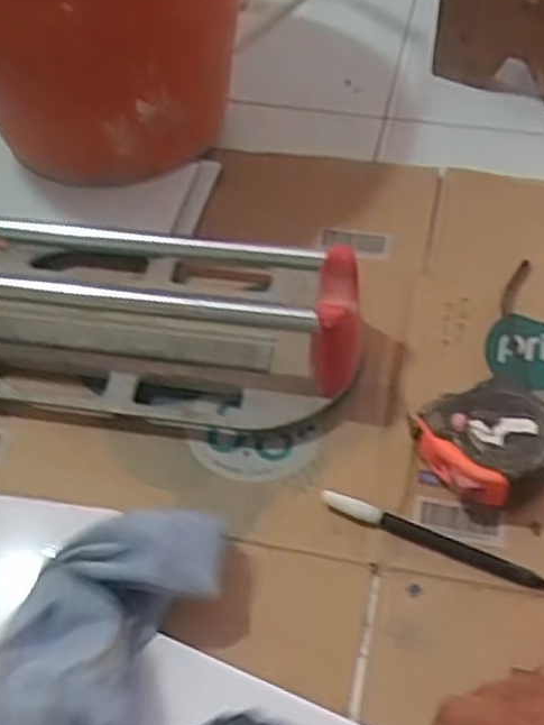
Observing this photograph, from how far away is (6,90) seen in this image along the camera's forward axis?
0.610 m

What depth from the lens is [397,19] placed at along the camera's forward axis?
853mm

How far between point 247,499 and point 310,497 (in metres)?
0.041

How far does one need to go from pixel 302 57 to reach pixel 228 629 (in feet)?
1.737

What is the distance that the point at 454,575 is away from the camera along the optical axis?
49.6 cm

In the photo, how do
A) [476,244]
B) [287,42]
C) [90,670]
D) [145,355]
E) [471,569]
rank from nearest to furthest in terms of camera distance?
[90,670] → [471,569] → [145,355] → [476,244] → [287,42]

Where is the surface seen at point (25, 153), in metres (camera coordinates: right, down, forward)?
(-0.195, -0.163, 0.677)

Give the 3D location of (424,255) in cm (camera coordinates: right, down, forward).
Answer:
(11.7, -8.0, 64.7)

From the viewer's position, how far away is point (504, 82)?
2.481 feet

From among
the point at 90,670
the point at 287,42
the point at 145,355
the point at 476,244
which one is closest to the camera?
the point at 90,670

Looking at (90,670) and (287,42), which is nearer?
(90,670)

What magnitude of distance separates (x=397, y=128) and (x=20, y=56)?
1.068ft

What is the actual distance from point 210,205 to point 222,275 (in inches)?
4.60

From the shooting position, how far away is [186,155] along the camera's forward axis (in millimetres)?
710

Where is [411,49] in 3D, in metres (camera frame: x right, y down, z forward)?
(0.127, -0.282, 0.791)

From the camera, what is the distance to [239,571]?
0.505 metres

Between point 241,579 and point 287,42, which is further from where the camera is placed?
point 287,42

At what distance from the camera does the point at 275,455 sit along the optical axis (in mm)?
555

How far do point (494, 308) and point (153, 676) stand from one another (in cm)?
35.8

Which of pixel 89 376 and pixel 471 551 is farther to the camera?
pixel 89 376

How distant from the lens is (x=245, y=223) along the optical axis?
73.4 cm

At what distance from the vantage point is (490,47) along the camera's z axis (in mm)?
726

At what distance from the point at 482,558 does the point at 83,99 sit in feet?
1.374
